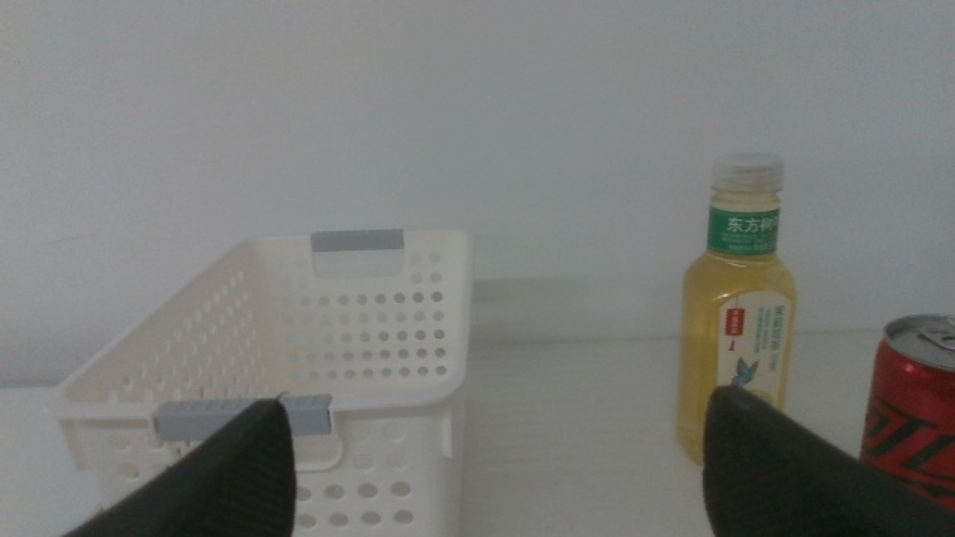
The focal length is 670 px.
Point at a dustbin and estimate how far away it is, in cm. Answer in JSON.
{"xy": [284, 360], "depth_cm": 54.7}
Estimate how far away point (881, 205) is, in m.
0.607
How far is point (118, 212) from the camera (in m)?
0.602
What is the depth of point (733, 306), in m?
0.415
